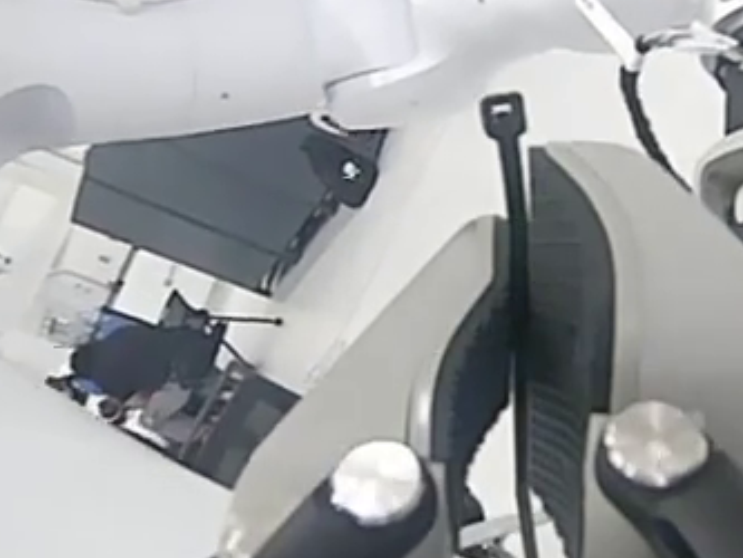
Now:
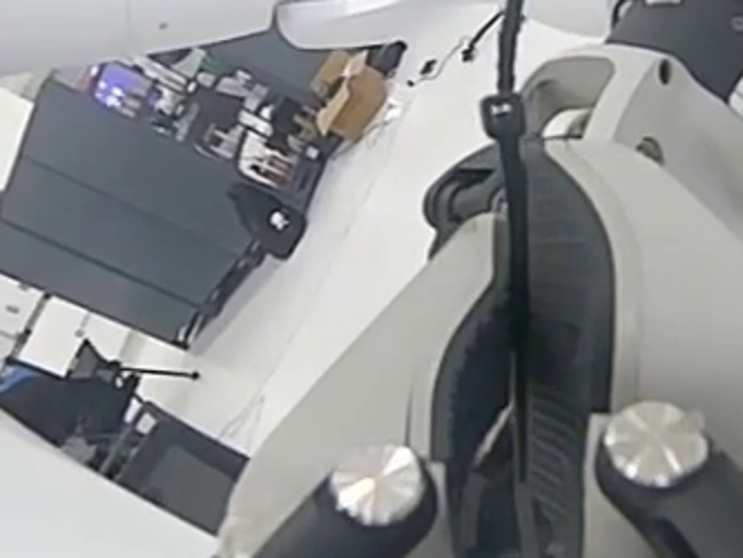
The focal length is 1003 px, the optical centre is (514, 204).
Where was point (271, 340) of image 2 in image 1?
[348, 286]
